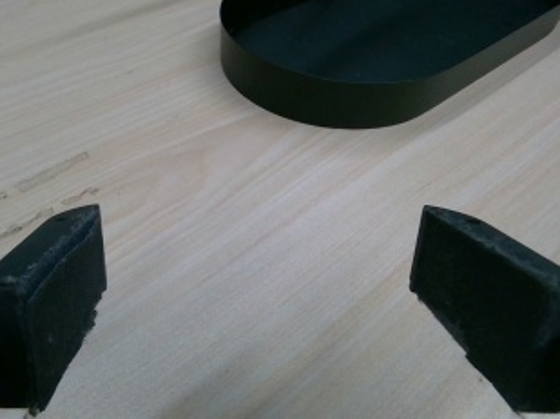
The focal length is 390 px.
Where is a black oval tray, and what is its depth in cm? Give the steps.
Pixel: (348, 55)
Edge pixels: (222, 56), (510, 56)
Span in the image = 510 - 222 = 288 px
True span: about 19.5 cm
Distance = focal length * true span / span in the image = 390 * 19.5 / 288 = 26.4 cm
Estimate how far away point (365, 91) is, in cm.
21.1
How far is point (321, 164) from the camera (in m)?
0.21
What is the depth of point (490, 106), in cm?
24.4
